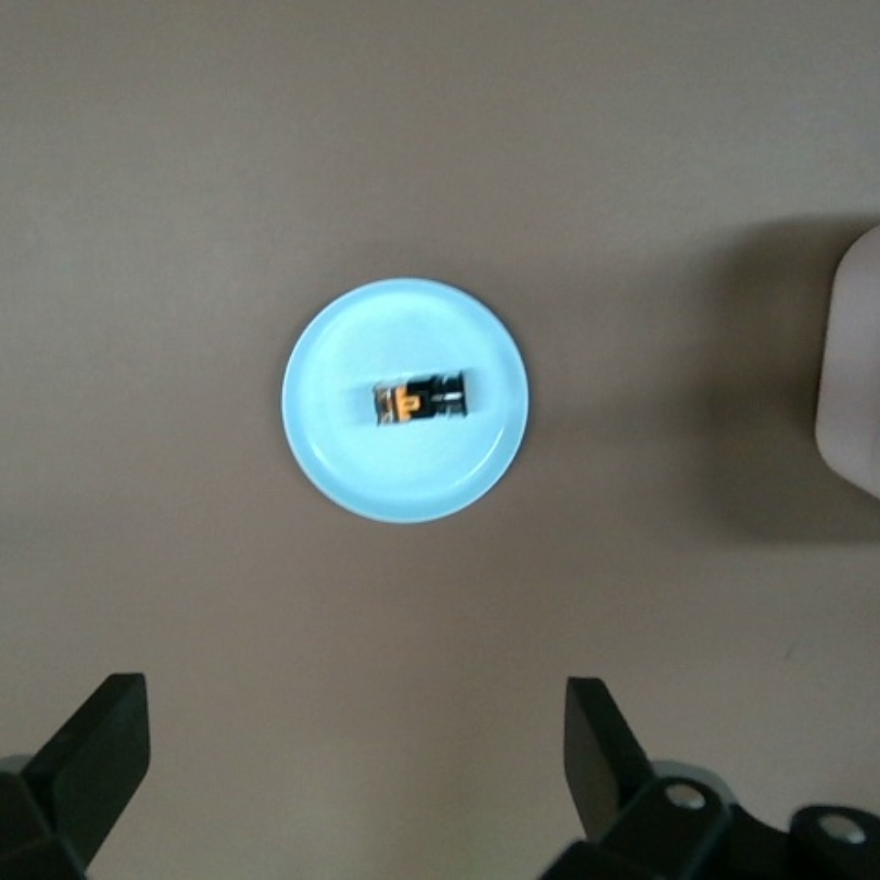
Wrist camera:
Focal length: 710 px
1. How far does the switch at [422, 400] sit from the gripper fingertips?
roughly 362mm
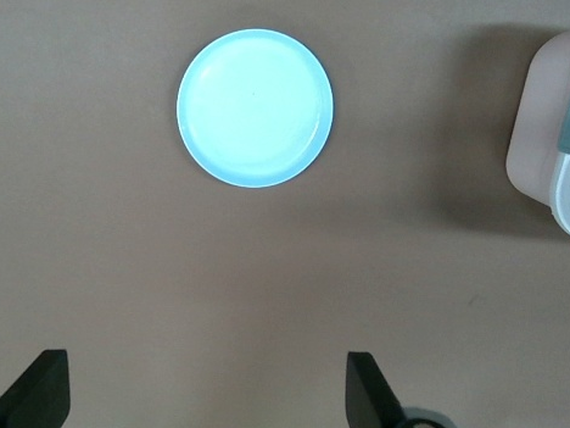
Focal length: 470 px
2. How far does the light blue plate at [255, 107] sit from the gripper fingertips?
roughly 440mm
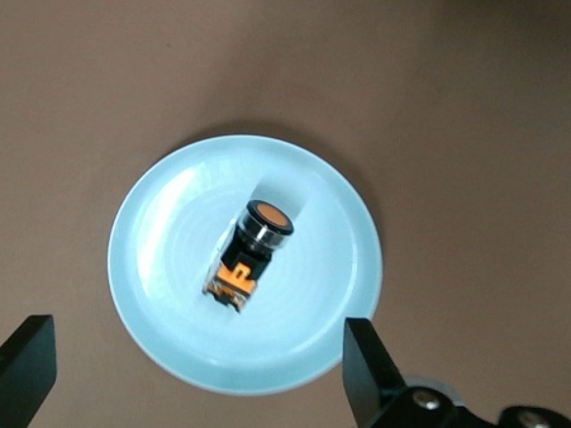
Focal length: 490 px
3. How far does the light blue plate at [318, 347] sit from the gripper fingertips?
roughly 210mm
